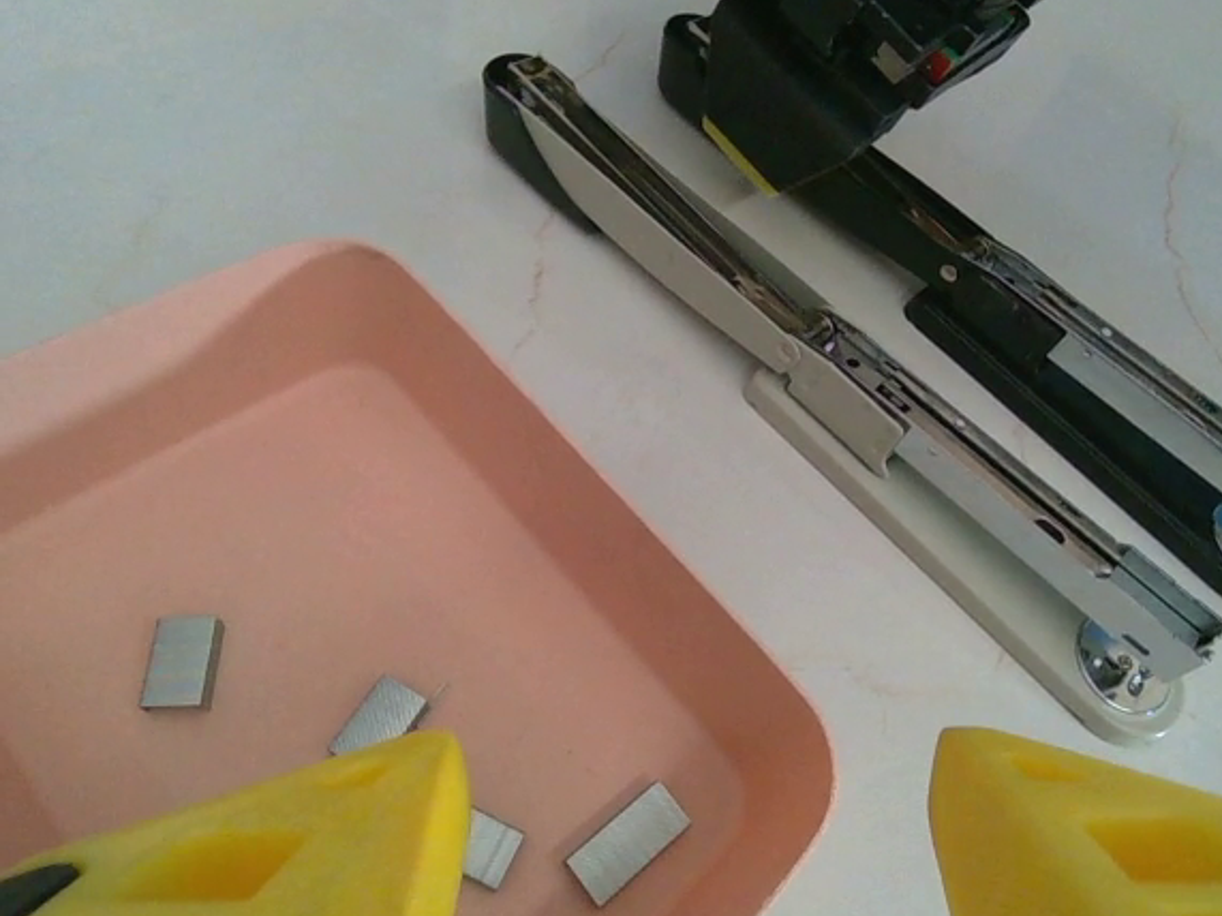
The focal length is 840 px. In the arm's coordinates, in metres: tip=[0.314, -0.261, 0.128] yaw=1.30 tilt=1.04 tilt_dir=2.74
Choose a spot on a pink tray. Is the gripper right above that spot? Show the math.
Pink tray: pixel (707, 632)
Spot straight below the gripper: (595, 884)
Gap right in the picture ≈ 0.019 m
Gap up in the picture ≈ 0.048 m
Picture right, in the arm's axes = (cos(yaw), sin(yaw)) = (cos(1.30), sin(1.30)) = (0.267, 0.964)
Picture up, in the arm's axes = (-sin(yaw), cos(yaw)) = (-0.964, 0.267)
Move = gap right · picture right + gap up · picture up = 0.019 · (0.267, 0.964) + 0.048 · (-0.964, 0.267) = (-0.041, 0.031) m
Target = tip + move = (0.314, -0.261) + (-0.041, 0.031) = (0.273, -0.230) m
Distance to move = √((-0.041)² + 0.031²) = 0.051 m
Lined up (within 0.02 m)? 0.051 ≥ 0.02, so no
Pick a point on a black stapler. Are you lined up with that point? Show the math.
Black stapler: pixel (1071, 354)
Spot straight below the gripper: (595, 884)
Gap right in the picture ≈ 0.141 m
Gap up in the picture ≈ 0.151 m
Picture right, in the arm's axes = (cos(yaw), sin(yaw)) = (cos(1.30), sin(1.30)) = (0.267, 0.964)
Picture up, in the arm's axes = (-sin(yaw), cos(yaw)) = (-0.964, 0.267)
Move = gap right · picture right + gap up · picture up = 0.141 · (0.267, 0.964) + 0.151 · (-0.964, 0.267) = (-0.108, 0.176) m
Target = tip + move = (0.314, -0.261) + (-0.108, 0.176) = (0.206, -0.085) m
Distance to move = √((-0.108)² + 0.176²) = 0.206 m
Lined up (within 0.02 m)? 0.206 ≥ 0.02, so no
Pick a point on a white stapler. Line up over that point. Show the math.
White stapler: pixel (857, 375)
Spot straight below the gripper: (595, 884)
Gap right in the picture ≈ 0.064 m
Gap up in the picture ≈ 0.129 m
Picture right, in the arm's axes = (cos(yaw), sin(yaw)) = (cos(1.30), sin(1.30)) = (0.267, 0.964)
Picture up, in the arm's axes = (-sin(yaw), cos(yaw)) = (-0.964, 0.267)
Move = gap right · picture right + gap up · picture up = 0.064 · (0.267, 0.964) + 0.129 · (-0.964, 0.267) = (-0.107, 0.096) m
Target = tip + move = (0.314, -0.261) + (-0.107, 0.096) = (0.207, -0.165) m
Distance to move = √((-0.107)² + 0.096²) = 0.144 m
Lined up before the move (within 0.02 m)? 0.144 ≥ 0.02, so no
